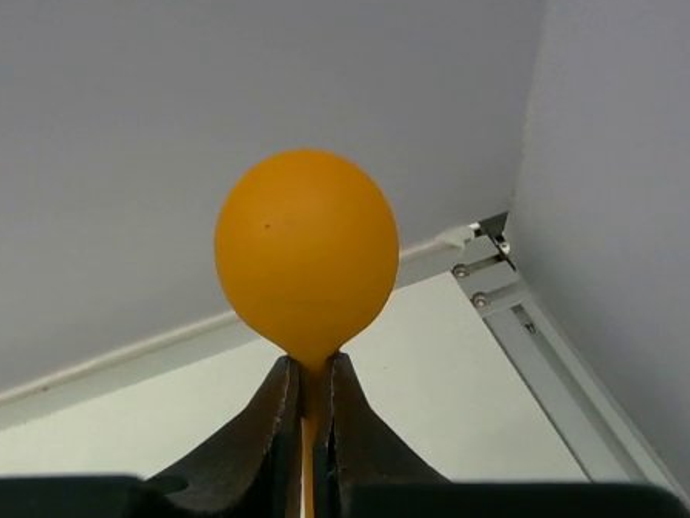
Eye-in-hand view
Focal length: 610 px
1. Depth-wise, point (427, 395) or point (378, 216): which comes first?
A: point (378, 216)
B: point (427, 395)
A
2. 6 centimeters — is point (393, 239) closer than that to the camera?
A: No
B: Yes
A
3. Estimate, in the real 3D scene, the distance from point (413, 307) to point (393, 239).
A: 47 centimeters
B: 17 centimeters
C: 11 centimeters
D: 29 centimeters
D
4. how far away is point (425, 256) from the camera in this shot
A: 46 centimeters
B: 24 centimeters
A
